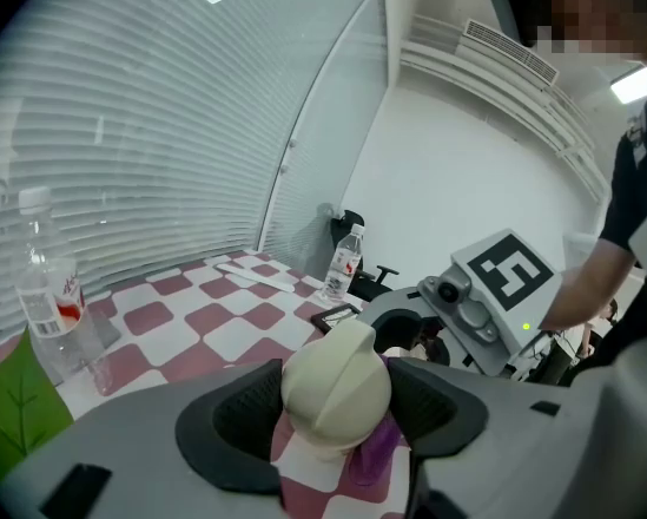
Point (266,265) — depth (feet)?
1.9 feet
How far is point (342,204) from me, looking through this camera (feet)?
5.7 feet
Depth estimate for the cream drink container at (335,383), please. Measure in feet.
0.2 feet
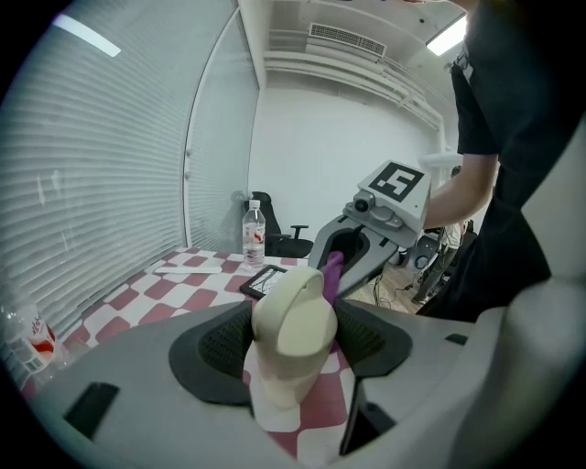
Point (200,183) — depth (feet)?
2.2 feet
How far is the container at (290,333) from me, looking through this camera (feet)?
0.2 feet
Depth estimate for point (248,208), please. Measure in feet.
4.9 feet
